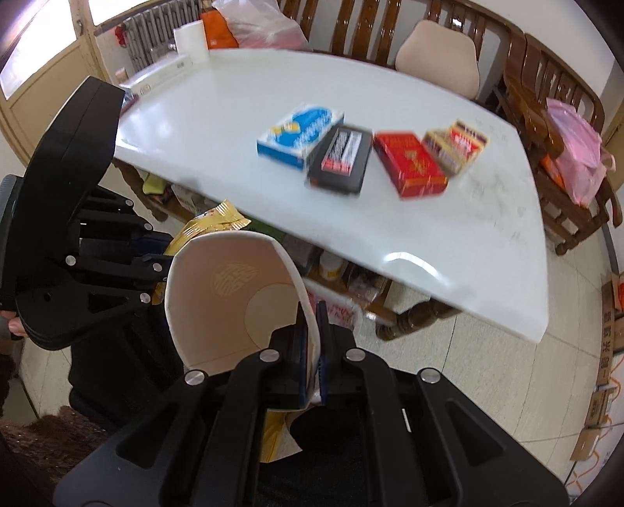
Which has the lower depth value, point (323, 194) or point (315, 353)?
point (315, 353)

Need depth of point (474, 132) from the camera. (in inches) Just the number.
9.7

Need to know how much deeper point (304, 435) is than point (496, 130). (in inches) Just the number.
3.0

Looking at this photo, what's the depth of point (421, 181)? (in inches) Just the number.
8.4

Estimate depth: point (175, 288). (in inches) Just the number.
3.9

